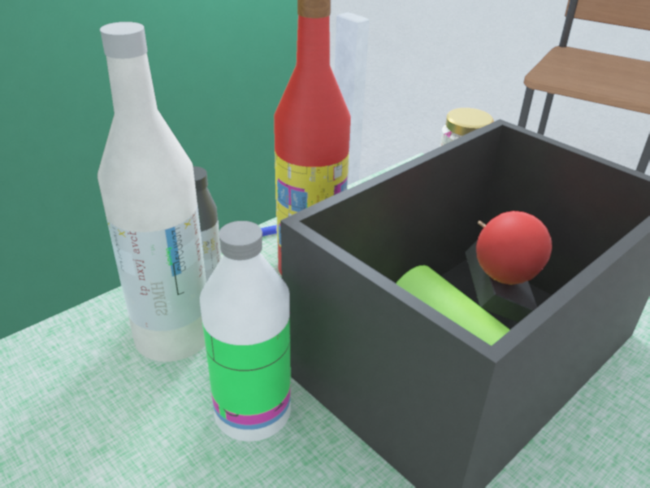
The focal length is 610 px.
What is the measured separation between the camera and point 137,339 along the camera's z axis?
0.576 m

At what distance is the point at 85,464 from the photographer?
0.487 meters

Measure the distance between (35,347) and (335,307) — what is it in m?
0.321

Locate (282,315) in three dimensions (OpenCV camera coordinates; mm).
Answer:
(-32, 53, 449)

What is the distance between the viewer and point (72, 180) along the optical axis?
2.948 ft

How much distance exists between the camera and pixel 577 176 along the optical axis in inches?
23.26

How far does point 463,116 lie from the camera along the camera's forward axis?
0.720 m

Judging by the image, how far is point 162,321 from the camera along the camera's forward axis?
1.801 ft

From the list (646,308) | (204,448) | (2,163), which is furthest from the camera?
(2,163)

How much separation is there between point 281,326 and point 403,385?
3.91 inches

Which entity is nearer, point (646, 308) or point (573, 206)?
point (573, 206)

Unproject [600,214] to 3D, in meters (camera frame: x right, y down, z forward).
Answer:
(0.267, -0.029, 0.588)

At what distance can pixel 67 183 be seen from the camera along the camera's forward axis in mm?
896

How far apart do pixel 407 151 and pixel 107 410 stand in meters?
2.077

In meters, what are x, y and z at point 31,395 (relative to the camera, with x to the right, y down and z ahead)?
(-0.263, 0.135, 0.542)

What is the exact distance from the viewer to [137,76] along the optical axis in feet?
1.453

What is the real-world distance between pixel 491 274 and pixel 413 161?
12.5cm

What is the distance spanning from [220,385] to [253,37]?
27.28 inches

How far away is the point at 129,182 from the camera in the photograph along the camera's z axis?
46.9cm

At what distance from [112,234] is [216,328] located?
5.51 inches

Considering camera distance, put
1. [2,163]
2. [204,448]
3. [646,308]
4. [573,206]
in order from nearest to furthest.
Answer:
[204,448] → [573,206] → [646,308] → [2,163]

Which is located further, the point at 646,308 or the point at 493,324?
the point at 646,308
